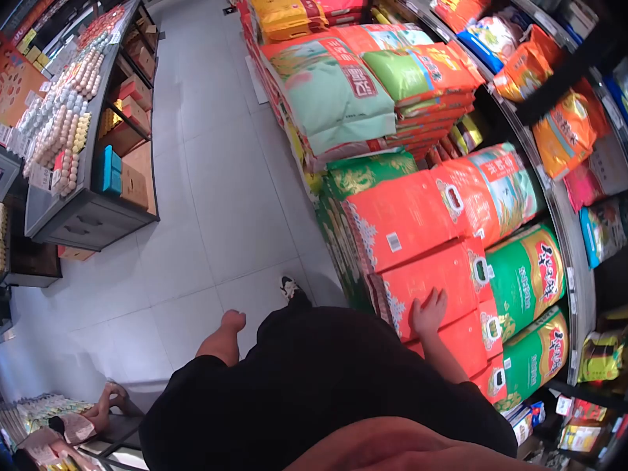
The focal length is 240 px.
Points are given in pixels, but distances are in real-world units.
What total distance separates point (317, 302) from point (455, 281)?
92.1 centimetres

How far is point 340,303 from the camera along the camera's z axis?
4.862ft

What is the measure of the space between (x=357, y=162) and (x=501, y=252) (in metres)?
0.691

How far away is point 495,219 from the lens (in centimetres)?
74.7

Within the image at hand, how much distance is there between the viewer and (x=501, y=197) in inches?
28.94

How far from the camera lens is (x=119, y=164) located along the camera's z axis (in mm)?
1267

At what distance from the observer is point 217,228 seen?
163.9 cm

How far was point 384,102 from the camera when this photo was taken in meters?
0.769

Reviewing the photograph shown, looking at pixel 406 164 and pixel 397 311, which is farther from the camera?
pixel 406 164

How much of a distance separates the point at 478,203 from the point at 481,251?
185 mm

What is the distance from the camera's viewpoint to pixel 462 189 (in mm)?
777

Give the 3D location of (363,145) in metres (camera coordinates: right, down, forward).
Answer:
(0.223, -0.397, 1.008)

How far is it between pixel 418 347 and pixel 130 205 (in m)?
1.962

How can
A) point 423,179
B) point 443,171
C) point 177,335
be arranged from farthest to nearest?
point 177,335 → point 443,171 → point 423,179

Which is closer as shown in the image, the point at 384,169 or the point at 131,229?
the point at 384,169

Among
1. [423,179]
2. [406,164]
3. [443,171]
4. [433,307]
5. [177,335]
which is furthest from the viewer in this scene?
[177,335]

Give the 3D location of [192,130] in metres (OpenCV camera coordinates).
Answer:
(-1.078, -0.950, 1.826)

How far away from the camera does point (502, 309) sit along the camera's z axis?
67.5 centimetres

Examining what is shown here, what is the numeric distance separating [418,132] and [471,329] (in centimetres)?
91.3

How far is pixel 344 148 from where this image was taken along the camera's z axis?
1.009m

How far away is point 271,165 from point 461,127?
133.8 cm

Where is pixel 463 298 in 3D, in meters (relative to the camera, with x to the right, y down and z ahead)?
(0.517, 0.216, 0.697)

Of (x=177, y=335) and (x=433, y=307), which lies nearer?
(x=433, y=307)
